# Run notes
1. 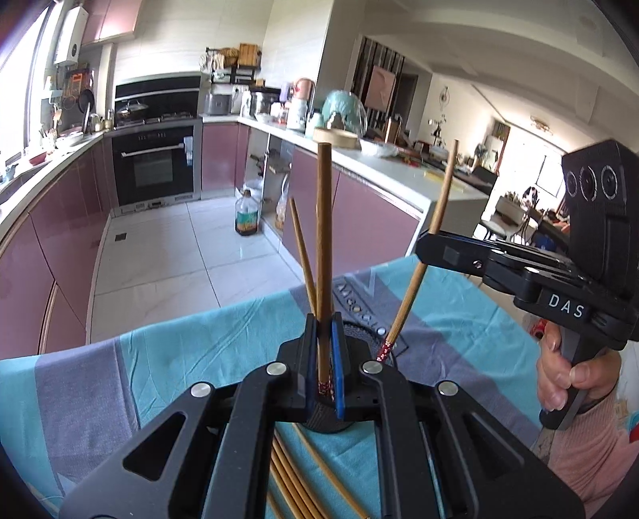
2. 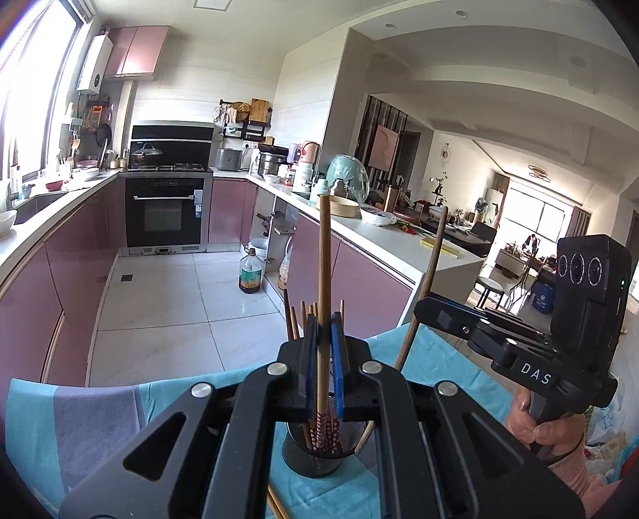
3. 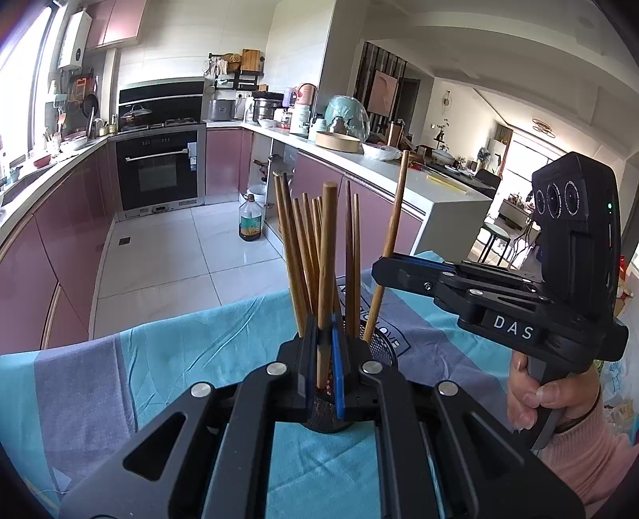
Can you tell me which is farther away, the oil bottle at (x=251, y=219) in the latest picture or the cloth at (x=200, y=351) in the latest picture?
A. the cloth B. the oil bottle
B
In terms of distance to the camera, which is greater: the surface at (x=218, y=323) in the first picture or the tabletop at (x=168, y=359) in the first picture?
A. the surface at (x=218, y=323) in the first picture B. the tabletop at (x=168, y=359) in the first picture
A
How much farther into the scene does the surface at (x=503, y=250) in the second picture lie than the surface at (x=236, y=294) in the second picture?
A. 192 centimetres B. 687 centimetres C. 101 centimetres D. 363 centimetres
A
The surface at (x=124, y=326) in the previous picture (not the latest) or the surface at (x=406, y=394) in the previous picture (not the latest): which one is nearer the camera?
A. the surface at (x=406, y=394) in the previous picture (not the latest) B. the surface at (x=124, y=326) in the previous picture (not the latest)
A
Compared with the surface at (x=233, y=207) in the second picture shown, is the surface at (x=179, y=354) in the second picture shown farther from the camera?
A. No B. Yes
A
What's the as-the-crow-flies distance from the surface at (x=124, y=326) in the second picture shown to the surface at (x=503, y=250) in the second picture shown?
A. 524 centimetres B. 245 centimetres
A
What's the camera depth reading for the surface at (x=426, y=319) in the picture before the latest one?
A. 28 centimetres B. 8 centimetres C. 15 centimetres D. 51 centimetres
C
